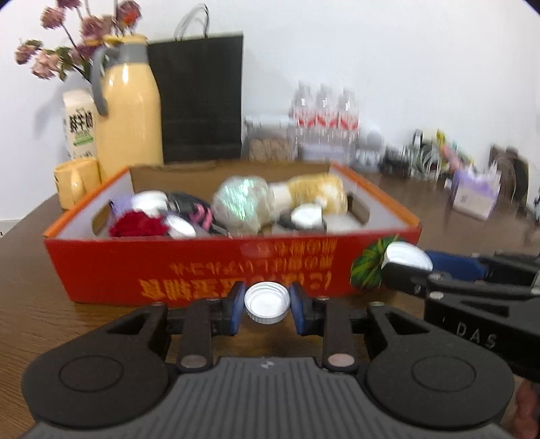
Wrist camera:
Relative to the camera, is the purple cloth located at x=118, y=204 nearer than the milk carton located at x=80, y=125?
yes

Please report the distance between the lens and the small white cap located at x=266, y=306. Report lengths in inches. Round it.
5 in

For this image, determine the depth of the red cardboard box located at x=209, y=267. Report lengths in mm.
176 mm

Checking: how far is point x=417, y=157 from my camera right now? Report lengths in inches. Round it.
26 in

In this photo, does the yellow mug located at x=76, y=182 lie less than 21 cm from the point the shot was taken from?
no

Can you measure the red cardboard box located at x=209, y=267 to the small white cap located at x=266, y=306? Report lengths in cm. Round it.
6 cm

